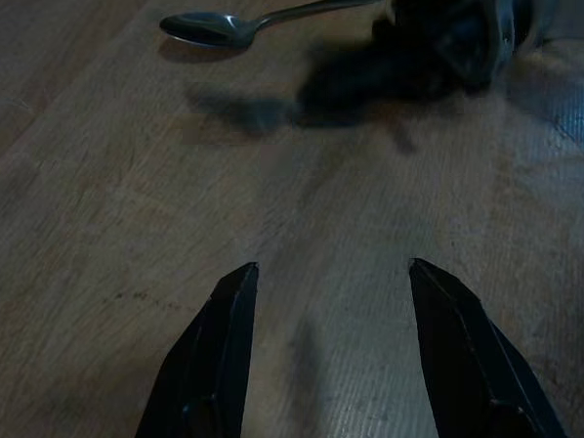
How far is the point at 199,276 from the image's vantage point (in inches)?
7.76

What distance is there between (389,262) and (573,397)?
4.17 inches

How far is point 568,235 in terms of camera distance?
0.751 ft

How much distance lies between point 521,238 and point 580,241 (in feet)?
0.121

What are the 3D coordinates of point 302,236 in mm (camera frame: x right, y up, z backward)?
(6, -9, -212)

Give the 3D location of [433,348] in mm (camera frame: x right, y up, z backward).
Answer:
(31, -29, -88)

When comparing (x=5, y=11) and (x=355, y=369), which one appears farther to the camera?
(x=5, y=11)

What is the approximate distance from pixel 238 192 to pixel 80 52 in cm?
14.9

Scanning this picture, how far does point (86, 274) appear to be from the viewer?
0.192m

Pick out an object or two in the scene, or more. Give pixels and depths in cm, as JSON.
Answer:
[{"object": "spoon", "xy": [213, 27], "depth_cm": 25.1}]

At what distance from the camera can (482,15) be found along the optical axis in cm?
20.6

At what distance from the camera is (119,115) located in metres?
0.239

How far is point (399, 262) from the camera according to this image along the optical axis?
210mm

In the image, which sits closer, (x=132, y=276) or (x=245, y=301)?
(x=245, y=301)

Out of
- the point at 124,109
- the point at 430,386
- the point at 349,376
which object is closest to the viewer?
the point at 430,386

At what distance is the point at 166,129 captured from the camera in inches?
9.34

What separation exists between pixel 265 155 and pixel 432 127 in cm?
11.1

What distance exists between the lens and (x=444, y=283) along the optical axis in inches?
3.61
